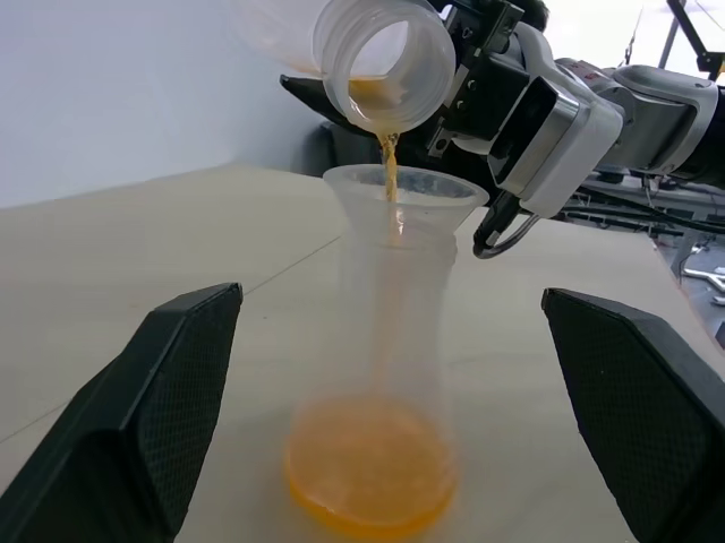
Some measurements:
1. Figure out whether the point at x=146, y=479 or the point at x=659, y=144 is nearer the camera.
point at x=146, y=479
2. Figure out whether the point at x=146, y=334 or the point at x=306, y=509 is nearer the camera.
point at x=146, y=334
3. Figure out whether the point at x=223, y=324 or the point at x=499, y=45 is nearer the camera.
point at x=223, y=324
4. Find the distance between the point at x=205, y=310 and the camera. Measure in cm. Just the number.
7.9
